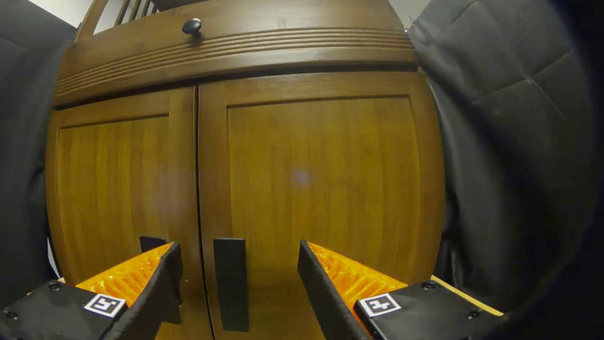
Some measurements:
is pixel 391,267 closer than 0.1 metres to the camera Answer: No.
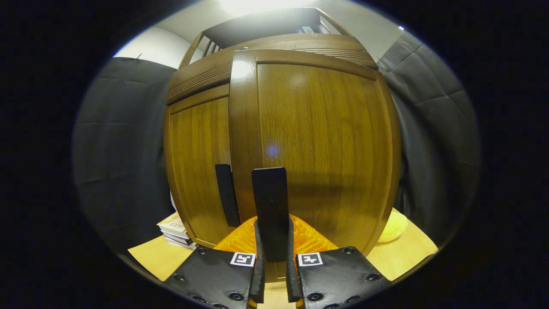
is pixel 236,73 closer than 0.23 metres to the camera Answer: Yes.
